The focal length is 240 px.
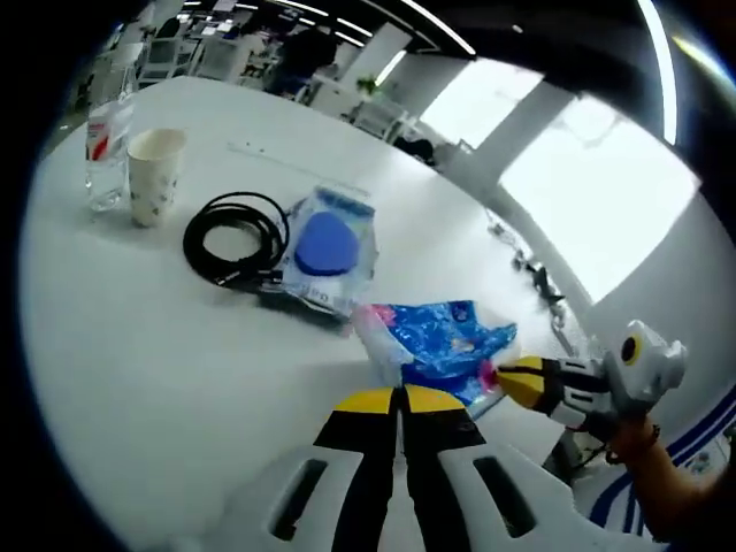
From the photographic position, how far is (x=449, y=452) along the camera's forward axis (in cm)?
5.6

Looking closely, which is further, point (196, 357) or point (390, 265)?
point (390, 265)

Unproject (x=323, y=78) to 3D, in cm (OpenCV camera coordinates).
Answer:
(-84.5, -249.0, 211.9)

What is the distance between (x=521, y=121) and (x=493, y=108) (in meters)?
0.611

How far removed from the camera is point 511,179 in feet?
7.550

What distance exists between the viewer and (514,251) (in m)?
1.059

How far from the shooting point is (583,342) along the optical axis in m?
1.018

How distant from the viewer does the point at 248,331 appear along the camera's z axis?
16.9cm

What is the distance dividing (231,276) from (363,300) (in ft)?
0.483

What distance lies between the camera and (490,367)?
19.2 centimetres

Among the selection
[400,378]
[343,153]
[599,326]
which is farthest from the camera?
[599,326]

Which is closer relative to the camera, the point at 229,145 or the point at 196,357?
the point at 196,357

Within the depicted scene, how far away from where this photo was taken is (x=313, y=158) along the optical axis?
435mm

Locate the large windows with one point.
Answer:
(598, 196)

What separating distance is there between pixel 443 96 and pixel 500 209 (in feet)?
8.634

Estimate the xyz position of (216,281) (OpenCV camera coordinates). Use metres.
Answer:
(-0.153, -0.001, 0.172)

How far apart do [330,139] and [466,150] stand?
98.3 centimetres

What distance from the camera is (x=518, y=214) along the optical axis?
2221 mm
